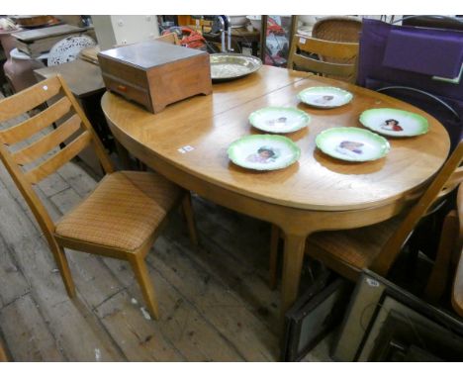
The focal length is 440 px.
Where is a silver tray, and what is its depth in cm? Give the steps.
Position in the image: (232, 65)
Opposite edges: (211, 68), (261, 62)
Apparent size = √((261 - 211)² + (68 - 62)²) = 50 px
True size ≈ 23.2 cm
Distance from the camera = focal length × true size / apparent size = 440 × 23.2 / 50 = 204.2 cm
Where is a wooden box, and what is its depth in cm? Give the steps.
Position in the image: (155, 73)
Opposite edges: (101, 69), (210, 76)
Apparent size = √((210 - 101)² + (76 - 69)²) = 109 px
True size ≈ 40.3 cm
Distance from the camera = focal length × true size / apparent size = 440 × 40.3 / 109 = 162.7 cm
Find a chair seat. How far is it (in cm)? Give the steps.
Position in the image: (121, 211)
Opposite edges: (58, 236), (178, 187)
Apparent size = √((178 - 58)² + (236 - 187)²) = 130 px
True size ≈ 47.1 cm
Distance from the camera = focal length × true size / apparent size = 440 × 47.1 / 130 = 159.4 cm
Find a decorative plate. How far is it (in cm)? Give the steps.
Position in the image: (263, 151)
Opposite edges: (227, 151), (300, 152)
Apparent size = √((300 - 227)² + (152 - 151)²) = 73 px
True size ≈ 22.2 cm
Distance from the camera = focal length × true size / apparent size = 440 × 22.2 / 73 = 133.8 cm
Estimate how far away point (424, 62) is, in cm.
158.4
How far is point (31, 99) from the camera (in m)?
1.556
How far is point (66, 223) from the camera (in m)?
1.570
